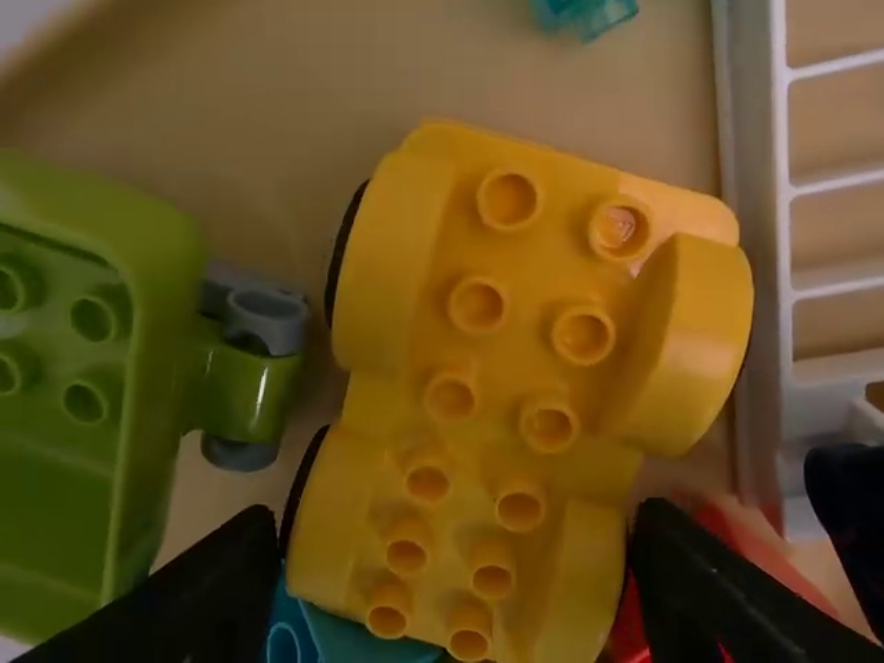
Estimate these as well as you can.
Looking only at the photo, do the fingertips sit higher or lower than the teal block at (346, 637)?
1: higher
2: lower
1

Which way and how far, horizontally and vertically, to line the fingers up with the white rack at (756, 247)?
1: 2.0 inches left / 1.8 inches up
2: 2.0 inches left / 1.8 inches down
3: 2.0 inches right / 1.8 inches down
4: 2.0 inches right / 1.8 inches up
4

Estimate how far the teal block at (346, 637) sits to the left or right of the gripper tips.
0.8 inches left.

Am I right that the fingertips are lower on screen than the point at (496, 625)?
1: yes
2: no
2

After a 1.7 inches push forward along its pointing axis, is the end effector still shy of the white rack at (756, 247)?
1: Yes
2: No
2

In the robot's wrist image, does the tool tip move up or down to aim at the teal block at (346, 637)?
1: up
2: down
2

